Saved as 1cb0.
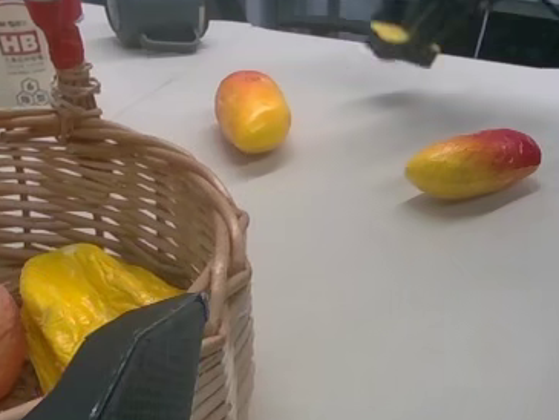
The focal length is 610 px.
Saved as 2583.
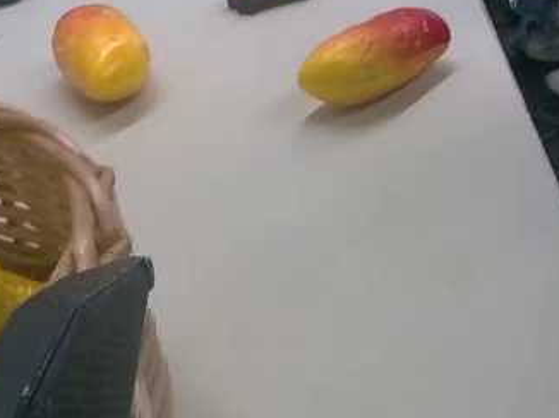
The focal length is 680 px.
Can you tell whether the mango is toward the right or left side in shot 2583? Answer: Right.
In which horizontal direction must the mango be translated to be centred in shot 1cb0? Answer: Left.
